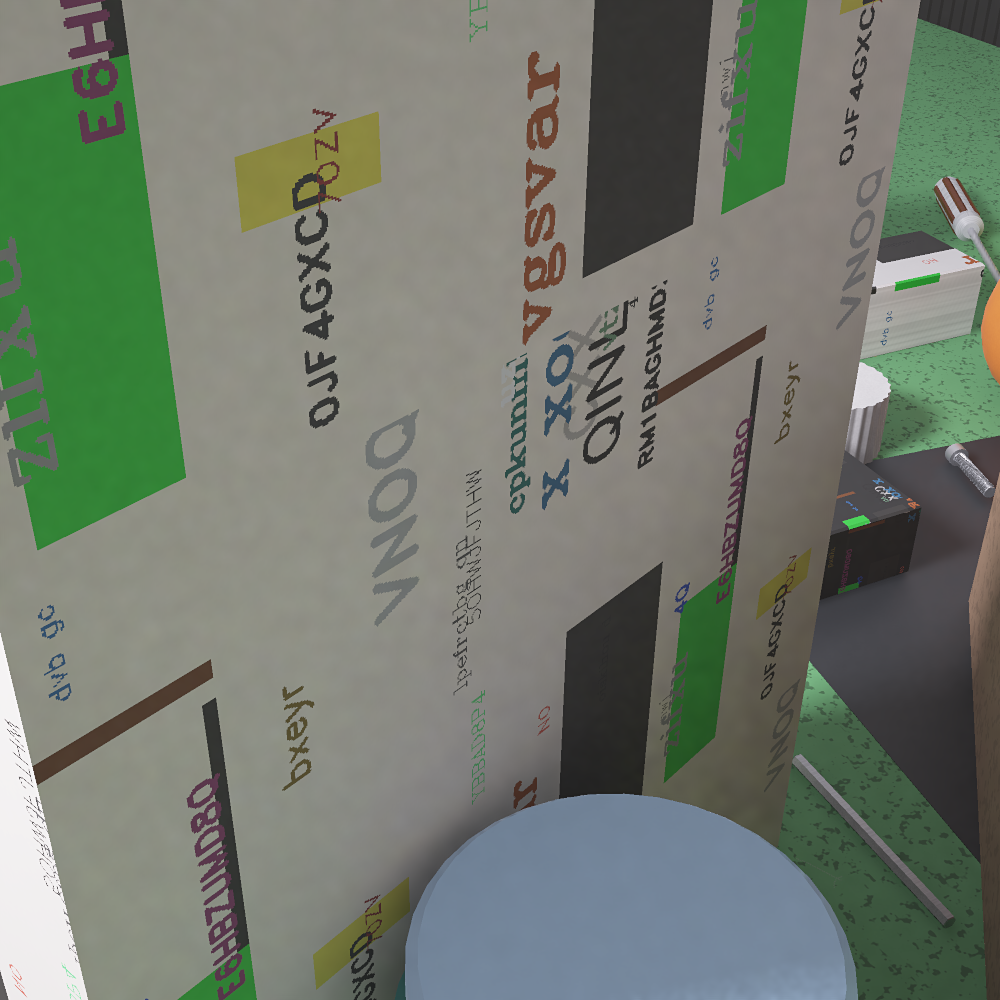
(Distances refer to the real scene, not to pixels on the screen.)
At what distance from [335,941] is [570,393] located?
0.314 ft

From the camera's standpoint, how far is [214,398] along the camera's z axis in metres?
0.160

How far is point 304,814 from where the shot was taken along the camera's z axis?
20.5cm

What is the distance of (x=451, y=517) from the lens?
0.205 m

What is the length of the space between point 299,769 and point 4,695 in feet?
0.175

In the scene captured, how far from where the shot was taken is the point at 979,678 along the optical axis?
16.68 inches

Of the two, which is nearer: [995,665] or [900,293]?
[995,665]

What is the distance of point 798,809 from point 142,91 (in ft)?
1.009

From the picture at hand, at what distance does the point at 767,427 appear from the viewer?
27.5 centimetres

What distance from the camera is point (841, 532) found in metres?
0.458

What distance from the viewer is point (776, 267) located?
9.95 inches

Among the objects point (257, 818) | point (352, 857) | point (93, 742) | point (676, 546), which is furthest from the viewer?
point (676, 546)

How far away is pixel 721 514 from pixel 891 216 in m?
0.543

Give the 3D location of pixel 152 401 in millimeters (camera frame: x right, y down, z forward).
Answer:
(-38, -11, 153)

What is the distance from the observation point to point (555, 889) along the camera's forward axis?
0.225 meters

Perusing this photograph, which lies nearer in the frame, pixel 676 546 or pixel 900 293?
pixel 676 546

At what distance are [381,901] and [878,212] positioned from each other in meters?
0.163

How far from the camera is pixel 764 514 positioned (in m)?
0.290

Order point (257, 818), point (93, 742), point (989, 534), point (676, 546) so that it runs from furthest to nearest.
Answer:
point (989, 534) → point (676, 546) → point (257, 818) → point (93, 742)

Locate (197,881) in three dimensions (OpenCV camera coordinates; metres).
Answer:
(-0.042, 0.052, 0.191)

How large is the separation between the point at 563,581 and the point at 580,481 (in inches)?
0.74

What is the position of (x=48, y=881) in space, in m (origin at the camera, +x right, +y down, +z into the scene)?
(-0.056, 0.048, 0.174)
